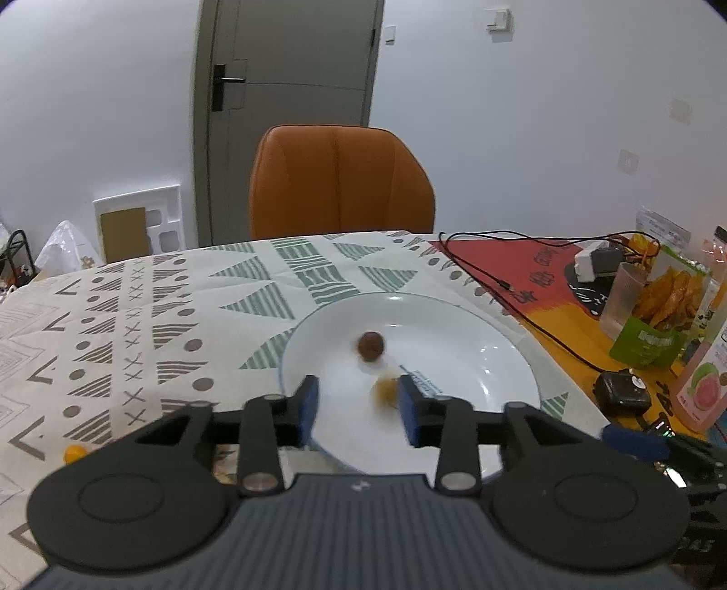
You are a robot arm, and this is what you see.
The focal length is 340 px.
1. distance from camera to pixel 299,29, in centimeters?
About 118.4 cm.
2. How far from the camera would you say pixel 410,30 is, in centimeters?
About 112.3 cm.
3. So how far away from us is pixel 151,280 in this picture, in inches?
About 14.6 in.
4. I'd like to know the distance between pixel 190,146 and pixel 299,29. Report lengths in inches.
About 30.0 in.
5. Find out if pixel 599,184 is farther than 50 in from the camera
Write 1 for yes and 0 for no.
0
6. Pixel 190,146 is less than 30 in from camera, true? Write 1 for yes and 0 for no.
0
